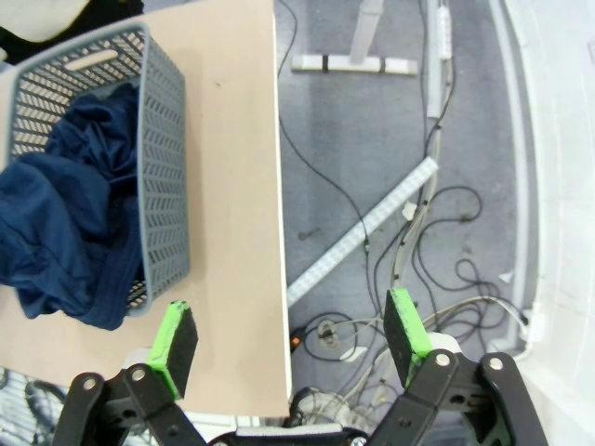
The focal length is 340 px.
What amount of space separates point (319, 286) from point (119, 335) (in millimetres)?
945

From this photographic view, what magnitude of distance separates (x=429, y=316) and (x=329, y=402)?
1.850ft

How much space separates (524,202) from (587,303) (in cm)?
51.7

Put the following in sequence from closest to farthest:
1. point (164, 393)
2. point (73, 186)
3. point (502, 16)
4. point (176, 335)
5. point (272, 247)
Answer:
point (164, 393) → point (176, 335) → point (73, 186) → point (272, 247) → point (502, 16)

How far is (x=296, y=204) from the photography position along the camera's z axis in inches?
50.11

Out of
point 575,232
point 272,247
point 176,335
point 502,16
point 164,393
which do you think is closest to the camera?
point 164,393

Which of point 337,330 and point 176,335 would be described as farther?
point 337,330

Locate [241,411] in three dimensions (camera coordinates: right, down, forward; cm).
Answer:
(-8.5, 26.3, 42.6)

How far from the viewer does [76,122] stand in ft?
1.14

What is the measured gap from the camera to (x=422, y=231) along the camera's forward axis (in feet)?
4.14

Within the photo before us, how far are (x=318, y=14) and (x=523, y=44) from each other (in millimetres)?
909

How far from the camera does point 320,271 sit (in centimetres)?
128.6

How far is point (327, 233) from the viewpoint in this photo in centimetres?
126.8

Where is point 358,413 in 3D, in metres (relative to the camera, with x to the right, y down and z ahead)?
(0.251, 0.818, 1.311)

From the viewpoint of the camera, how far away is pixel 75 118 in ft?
1.14

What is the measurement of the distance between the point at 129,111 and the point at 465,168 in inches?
48.45

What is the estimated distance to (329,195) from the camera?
1.26 m

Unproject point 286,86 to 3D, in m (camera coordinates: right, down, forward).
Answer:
(-0.057, -0.554, 1.261)

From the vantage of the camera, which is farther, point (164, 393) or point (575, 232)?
point (575, 232)

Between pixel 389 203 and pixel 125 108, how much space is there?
1054 mm

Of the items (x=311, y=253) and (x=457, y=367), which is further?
(x=311, y=253)

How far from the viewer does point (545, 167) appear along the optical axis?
3.508 ft

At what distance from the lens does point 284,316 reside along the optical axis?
422mm
